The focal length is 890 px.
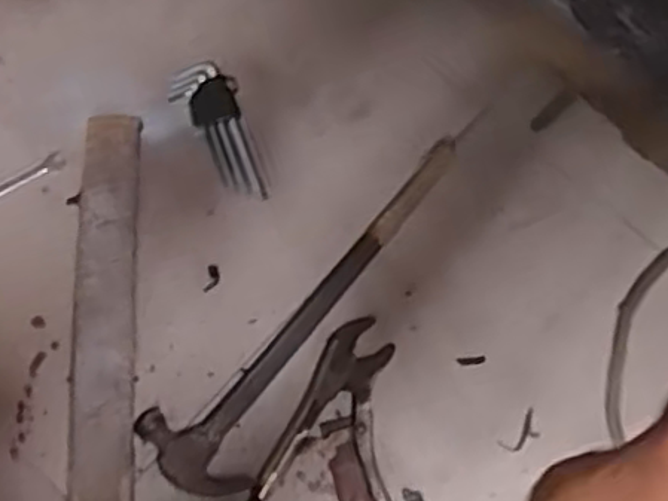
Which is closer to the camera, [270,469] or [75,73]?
[270,469]

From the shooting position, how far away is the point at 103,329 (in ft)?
2.70

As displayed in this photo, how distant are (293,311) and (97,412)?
0.715 feet

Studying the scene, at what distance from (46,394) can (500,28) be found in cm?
60.3

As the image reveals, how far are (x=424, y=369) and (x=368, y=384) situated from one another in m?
0.06

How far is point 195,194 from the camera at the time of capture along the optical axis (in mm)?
910

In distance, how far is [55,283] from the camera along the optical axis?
87.2cm

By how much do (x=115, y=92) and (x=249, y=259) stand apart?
23.2 centimetres

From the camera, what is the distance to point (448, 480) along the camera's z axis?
86.6 cm

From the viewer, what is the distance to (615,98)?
0.57m

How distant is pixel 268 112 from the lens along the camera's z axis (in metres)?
0.94

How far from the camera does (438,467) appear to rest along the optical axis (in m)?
0.87

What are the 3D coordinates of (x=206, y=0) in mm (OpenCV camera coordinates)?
(-142, -279, 969)

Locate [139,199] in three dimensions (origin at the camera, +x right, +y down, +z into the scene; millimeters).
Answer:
(-198, -51, 887)

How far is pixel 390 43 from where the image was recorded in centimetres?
97.4

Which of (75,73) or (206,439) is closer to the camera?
(206,439)

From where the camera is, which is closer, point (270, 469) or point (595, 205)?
point (270, 469)

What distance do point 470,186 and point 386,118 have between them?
0.375 feet

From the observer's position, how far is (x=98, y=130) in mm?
891

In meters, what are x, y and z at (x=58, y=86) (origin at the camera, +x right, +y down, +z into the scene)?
(-0.295, -0.175, 0.921)

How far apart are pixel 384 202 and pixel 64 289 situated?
13.35 inches
